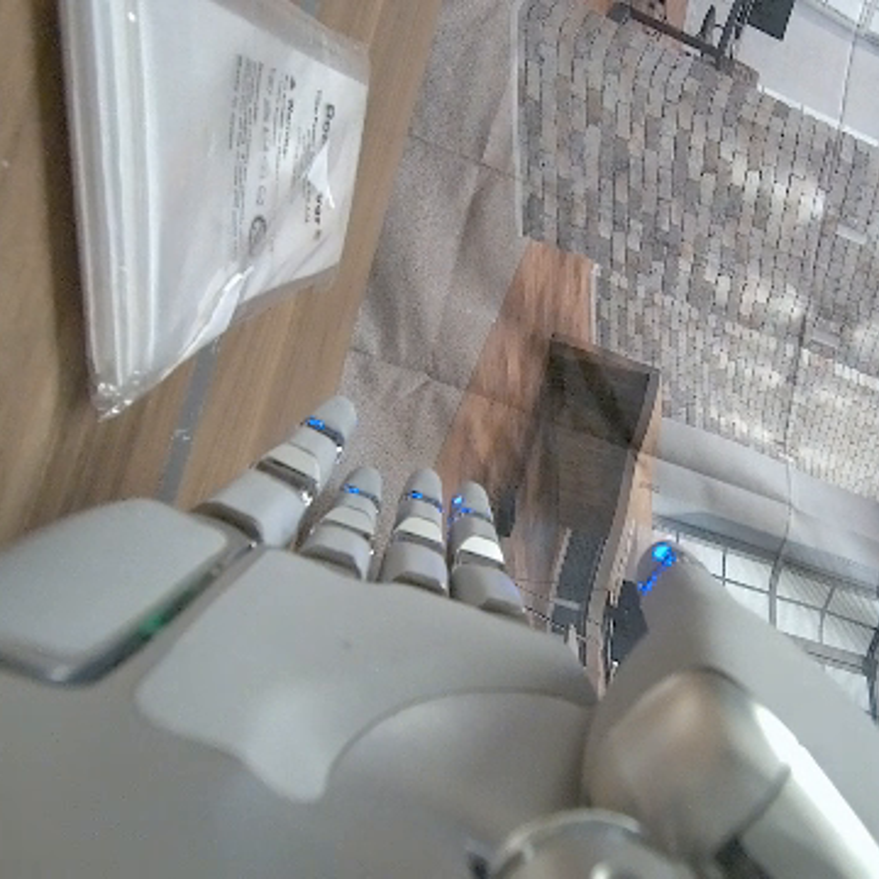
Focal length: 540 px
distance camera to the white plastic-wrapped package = 18.2 centimeters.
